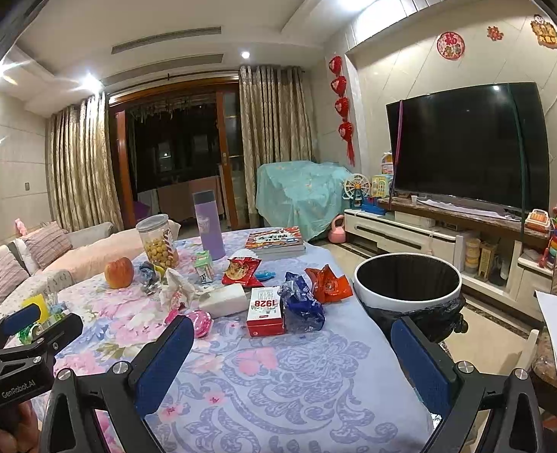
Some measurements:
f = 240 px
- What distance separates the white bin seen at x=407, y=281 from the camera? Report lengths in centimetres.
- About 43.8 cm.
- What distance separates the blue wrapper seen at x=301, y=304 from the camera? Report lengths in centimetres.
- About 30.2 cm.
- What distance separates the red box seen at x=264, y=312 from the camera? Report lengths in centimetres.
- About 31.4 cm.
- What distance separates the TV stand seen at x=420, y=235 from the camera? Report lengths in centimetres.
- About 125.9 cm.
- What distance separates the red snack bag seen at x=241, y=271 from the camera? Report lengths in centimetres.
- About 44.5 cm.
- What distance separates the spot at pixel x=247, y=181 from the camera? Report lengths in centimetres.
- About 278.6 cm.
